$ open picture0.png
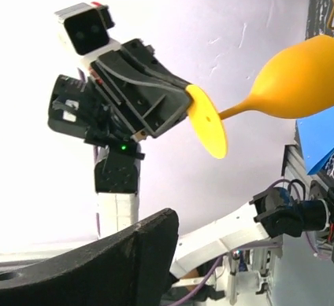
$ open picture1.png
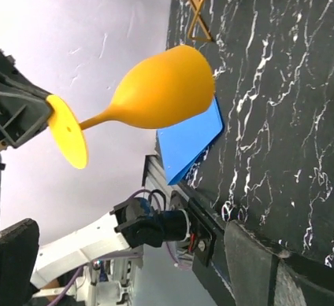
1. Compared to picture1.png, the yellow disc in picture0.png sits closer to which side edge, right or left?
right
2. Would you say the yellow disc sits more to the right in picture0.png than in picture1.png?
yes
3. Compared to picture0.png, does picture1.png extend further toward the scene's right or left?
right
